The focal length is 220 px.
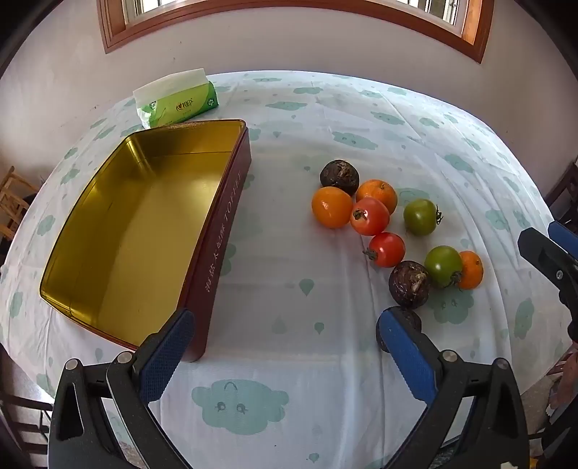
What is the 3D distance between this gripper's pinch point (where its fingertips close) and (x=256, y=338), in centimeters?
4.5

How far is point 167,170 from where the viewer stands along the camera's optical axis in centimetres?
24.4

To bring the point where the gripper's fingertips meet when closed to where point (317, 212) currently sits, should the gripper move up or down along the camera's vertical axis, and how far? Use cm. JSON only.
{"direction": "up", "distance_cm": 6.3}

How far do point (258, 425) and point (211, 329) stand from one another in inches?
3.20

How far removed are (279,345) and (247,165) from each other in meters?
0.19

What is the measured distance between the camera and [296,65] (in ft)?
1.98

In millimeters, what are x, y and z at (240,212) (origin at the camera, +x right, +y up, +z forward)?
(-45, 32, 211)

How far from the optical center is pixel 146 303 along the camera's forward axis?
159mm

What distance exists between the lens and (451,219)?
0.21m

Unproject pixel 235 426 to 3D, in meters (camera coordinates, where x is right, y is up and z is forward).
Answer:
(-0.037, -0.128, 0.115)

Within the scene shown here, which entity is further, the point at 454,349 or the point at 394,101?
the point at 394,101

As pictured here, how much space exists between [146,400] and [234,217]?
176mm

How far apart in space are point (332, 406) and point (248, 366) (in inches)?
2.64

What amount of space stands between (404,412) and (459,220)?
0.732 feet

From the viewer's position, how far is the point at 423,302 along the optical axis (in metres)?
0.15

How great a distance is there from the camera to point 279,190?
226 mm

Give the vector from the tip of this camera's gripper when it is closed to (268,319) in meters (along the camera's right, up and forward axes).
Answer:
(-0.014, -0.020, 0.029)

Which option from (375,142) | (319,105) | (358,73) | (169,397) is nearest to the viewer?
(169,397)

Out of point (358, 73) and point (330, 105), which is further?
point (358, 73)

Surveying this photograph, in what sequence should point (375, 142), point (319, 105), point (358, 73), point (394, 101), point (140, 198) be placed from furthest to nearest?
point (358, 73) → point (394, 101) → point (319, 105) → point (375, 142) → point (140, 198)

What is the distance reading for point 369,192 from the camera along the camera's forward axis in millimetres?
190

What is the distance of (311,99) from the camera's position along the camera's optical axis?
0.36 meters

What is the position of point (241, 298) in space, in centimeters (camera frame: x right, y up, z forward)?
(-3.6, -4.1, 16.7)

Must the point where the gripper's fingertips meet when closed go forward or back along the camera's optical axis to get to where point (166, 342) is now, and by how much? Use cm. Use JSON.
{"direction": "back", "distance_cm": 5.6}

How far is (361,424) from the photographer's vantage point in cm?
11.5

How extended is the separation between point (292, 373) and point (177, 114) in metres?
0.39

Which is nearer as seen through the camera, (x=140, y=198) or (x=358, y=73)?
(x=140, y=198)
